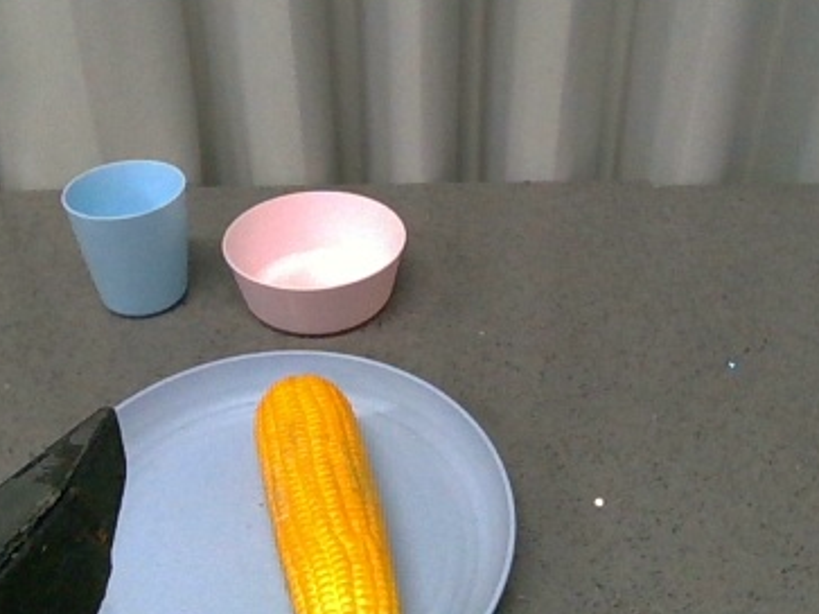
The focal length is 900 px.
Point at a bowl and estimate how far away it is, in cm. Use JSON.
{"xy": [314, 258], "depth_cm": 63.7}
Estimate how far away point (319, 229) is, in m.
0.644
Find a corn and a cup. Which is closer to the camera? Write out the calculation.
Corn: pixel (323, 502), depth ≈ 38.6 cm
Cup: pixel (143, 240), depth ≈ 55.6 cm
Comparison: 38.6 < 55.6
Closer to the camera: corn
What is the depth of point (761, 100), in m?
0.743
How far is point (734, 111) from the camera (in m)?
0.733
